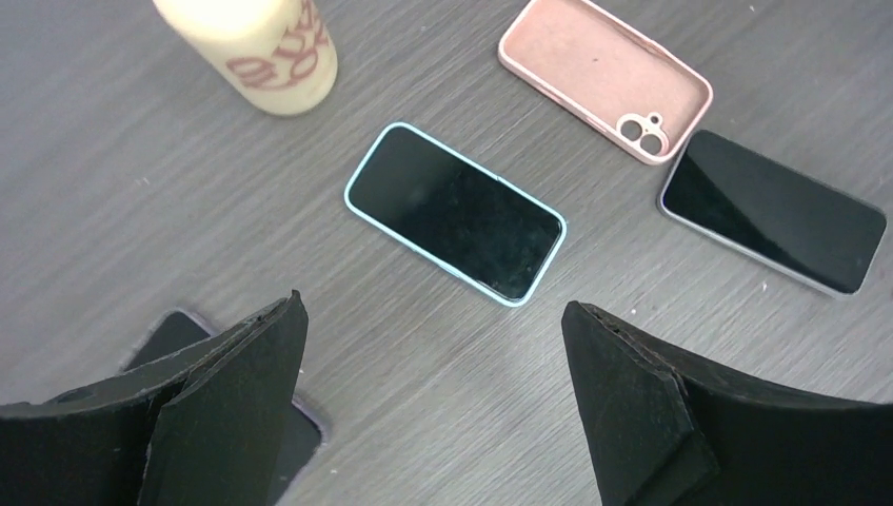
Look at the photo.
<question>What depth does the camera see the bare phone at column 760, row 208 at?
Options: 12.6 inches | 21.4 inches | 4.4 inches | 7.4 inches</question>
<answer>12.6 inches</answer>
<question>What depth does the camera see the light blue case at?
Options: 19.9 inches | 12.6 inches</question>
<answer>12.6 inches</answer>
<question>Sanity check: how long is the bare phone at column 760, row 208 really?
Options: 8.5 inches | 5.8 inches | 12.5 inches | 4.0 inches</question>
<answer>5.8 inches</answer>
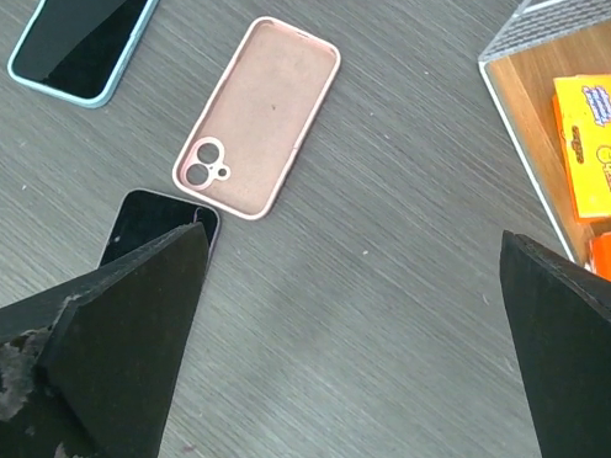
<question>What depth does the camera see the phone case at column 254, row 123 at?
Options: 15.9 inches | 27.3 inches | 46.9 inches | 80.6 inches</question>
<answer>15.9 inches</answer>
<question>What depth does the camera see the light blue case at column 90, row 104 at?
Options: 3.3 inches | 15.3 inches | 7.1 inches | 32.9 inches</question>
<answer>15.3 inches</answer>
<question>Sanity check: how long is the phone case at column 254, row 123 really?
Options: 6.0 inches | 4.3 inches</question>
<answer>6.0 inches</answer>
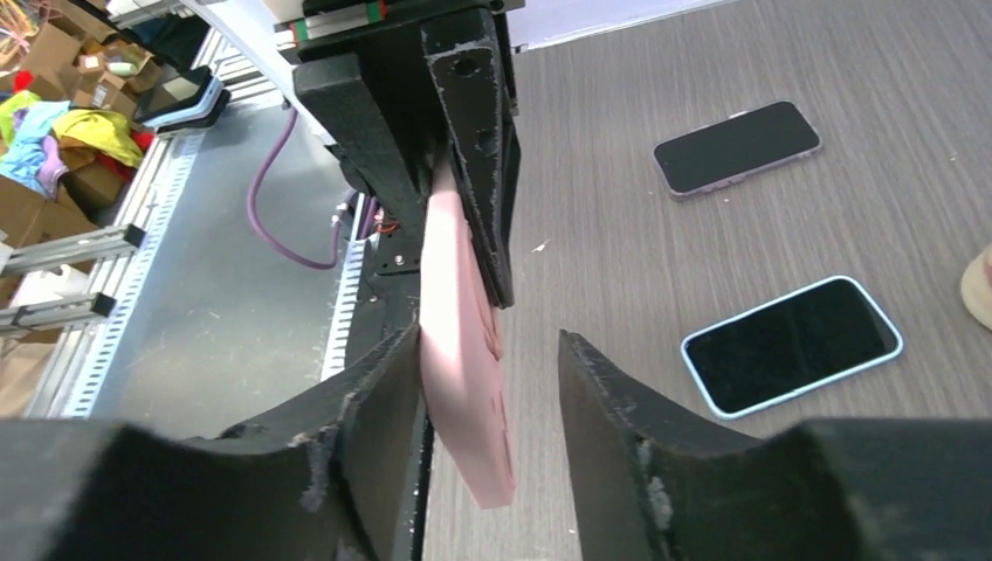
<question>What depth does the camera see the light blue case at column 797, row 392 at?
Options: 15.3 inches | 142.7 inches | 32.2 inches | 67.8 inches</question>
<answer>15.3 inches</answer>
<question>What depth does the camera see the phone at column 821, row 333 at?
Options: 15.8 inches | 26.7 inches | 9.4 inches | 45.2 inches</question>
<answer>15.8 inches</answer>
<question>Sanity check: how long is the phone at column 821, row 333 really?
Options: 6.1 inches | 4.3 inches</question>
<answer>6.1 inches</answer>
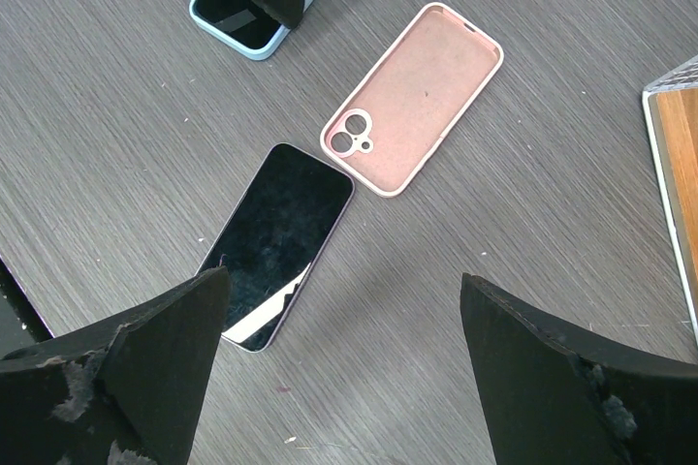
<question>What depth does the camera see the light blue case at column 258, row 55 at?
Options: 22.8 inches | 40.8 inches | 12.7 inches</question>
<answer>12.7 inches</answer>
<question>What depth does the camera see the phone case at column 426, row 79 at?
Options: 12.8 inches | 7.5 inches</question>
<answer>12.8 inches</answer>
